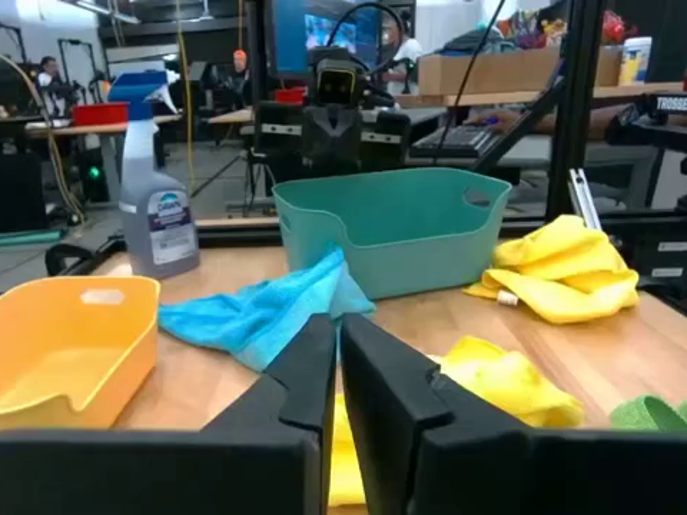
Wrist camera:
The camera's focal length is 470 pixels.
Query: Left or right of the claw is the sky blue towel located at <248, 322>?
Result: left
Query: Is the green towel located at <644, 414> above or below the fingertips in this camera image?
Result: below
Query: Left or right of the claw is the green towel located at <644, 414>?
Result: right
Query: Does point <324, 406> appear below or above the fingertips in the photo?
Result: below
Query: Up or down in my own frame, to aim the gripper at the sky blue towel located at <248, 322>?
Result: down
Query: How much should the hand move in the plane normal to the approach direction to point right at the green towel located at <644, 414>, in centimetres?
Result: right by 21.2cm, down by 13.4cm
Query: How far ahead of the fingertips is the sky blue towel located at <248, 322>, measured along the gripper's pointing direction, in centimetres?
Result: 32.0cm
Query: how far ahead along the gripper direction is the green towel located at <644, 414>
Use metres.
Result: 0.145m
